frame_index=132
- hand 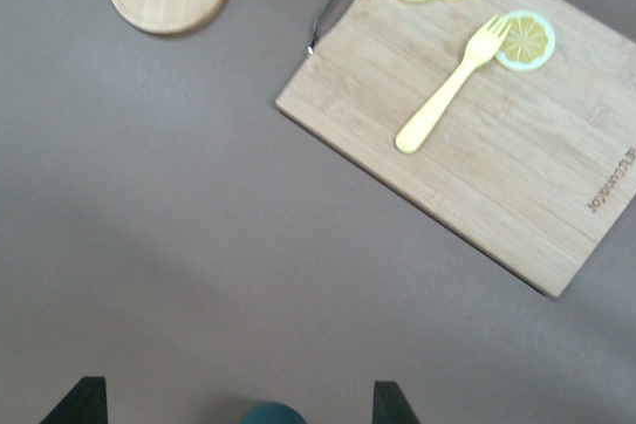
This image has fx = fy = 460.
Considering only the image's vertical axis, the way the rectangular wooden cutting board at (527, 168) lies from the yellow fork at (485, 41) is down.
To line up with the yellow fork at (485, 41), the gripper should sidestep right.
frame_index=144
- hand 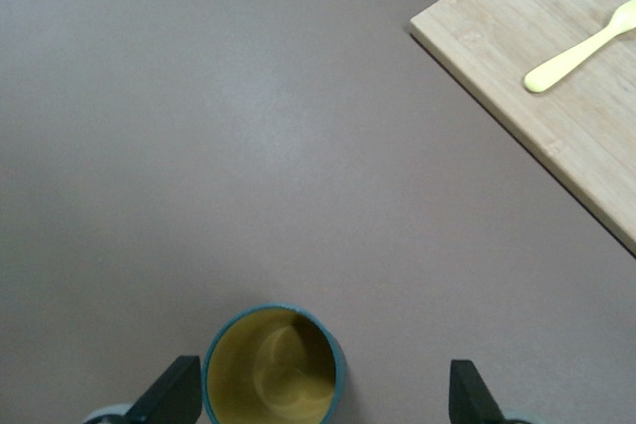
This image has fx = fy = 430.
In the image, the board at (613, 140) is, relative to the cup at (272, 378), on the right.
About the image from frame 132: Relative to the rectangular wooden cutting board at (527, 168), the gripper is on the left.
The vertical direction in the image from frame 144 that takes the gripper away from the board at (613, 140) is down.
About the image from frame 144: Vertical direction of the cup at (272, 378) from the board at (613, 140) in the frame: down
